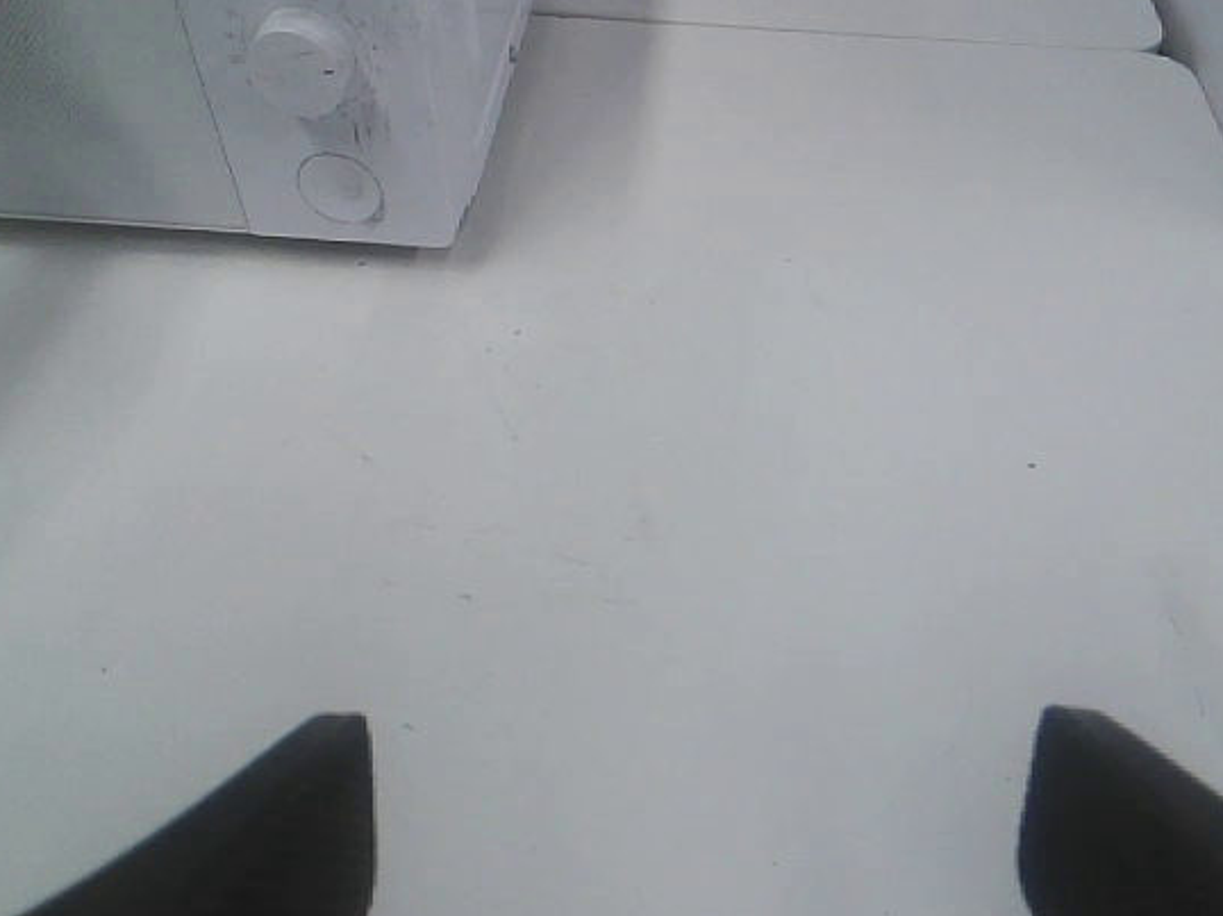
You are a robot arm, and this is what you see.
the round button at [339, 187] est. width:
36mm
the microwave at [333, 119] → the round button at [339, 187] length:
35mm
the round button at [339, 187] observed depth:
496mm
